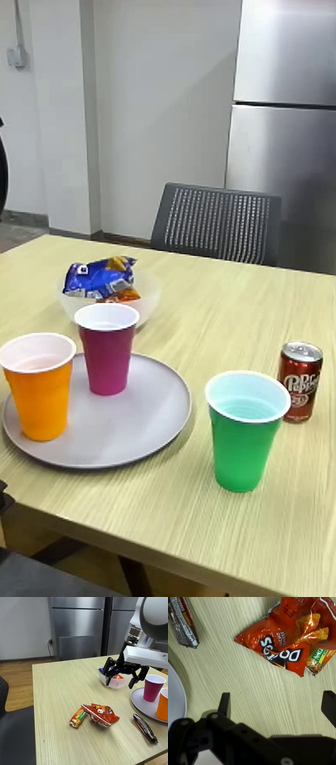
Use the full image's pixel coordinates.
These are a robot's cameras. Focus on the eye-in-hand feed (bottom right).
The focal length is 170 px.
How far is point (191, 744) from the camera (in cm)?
10.2
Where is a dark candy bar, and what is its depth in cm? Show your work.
Location: (179, 620)
Edges: (171, 625), (191, 616)
Size in the image = √((191 - 171)² + (625 - 616)²) = 22 px
Actual size ≈ 3.2 cm
Distance from the camera = focal length × actual size / size in the image = 170 × 3.2 / 22 = 24.7 cm
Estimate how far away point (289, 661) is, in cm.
26.7
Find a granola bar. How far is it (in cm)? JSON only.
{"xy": [320, 655], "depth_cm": 29.8}
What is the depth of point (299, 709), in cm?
37.8
